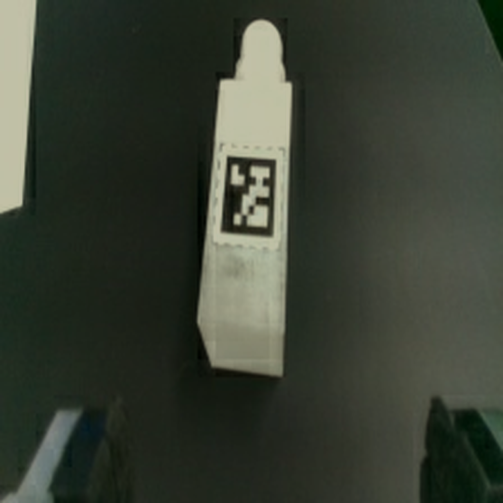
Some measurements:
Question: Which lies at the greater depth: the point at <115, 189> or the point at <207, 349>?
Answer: point at <115, 189>

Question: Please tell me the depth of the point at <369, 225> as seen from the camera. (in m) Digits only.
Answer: 0.162

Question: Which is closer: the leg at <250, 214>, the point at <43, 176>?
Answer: leg at <250, 214>

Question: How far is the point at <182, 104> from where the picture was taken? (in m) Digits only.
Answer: 0.187

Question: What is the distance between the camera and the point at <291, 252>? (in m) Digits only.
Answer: 0.161

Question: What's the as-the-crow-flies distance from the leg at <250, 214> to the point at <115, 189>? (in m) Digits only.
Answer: 0.080

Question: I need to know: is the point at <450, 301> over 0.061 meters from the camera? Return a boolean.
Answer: True

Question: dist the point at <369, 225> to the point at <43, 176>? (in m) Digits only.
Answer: 0.161

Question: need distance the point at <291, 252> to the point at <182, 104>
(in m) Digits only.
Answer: 0.075

